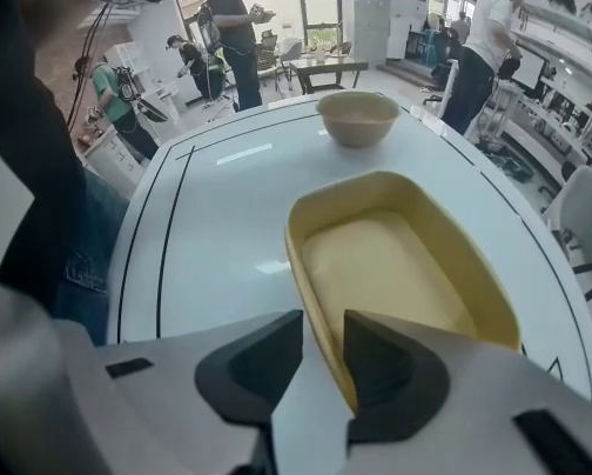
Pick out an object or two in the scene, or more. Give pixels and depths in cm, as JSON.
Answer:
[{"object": "container", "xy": [399, 267], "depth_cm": 12.4}]

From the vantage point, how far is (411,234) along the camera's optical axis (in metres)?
0.13

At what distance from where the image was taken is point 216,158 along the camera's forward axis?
265 millimetres

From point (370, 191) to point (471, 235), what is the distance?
0.12 m

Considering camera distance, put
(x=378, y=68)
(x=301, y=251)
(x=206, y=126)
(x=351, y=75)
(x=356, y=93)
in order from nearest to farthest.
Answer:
(x=301, y=251) < (x=356, y=93) < (x=206, y=126) < (x=351, y=75) < (x=378, y=68)

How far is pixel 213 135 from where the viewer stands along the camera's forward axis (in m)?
0.31

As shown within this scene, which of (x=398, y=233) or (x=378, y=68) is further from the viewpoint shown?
(x=378, y=68)

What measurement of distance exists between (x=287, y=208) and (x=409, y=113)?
0.31 metres

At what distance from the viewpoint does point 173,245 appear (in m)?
0.19

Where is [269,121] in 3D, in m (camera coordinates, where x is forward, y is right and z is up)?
(0.297, -0.056, 0.218)

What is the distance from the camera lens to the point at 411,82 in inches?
84.65

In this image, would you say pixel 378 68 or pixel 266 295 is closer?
pixel 266 295

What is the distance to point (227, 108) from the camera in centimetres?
244.3

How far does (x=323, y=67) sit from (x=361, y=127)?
1.52 m

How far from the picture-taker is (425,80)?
202.0cm

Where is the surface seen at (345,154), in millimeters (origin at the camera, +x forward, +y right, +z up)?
(212, 65, 110)

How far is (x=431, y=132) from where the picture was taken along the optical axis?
8.21 inches

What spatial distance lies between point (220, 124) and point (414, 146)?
0.39m
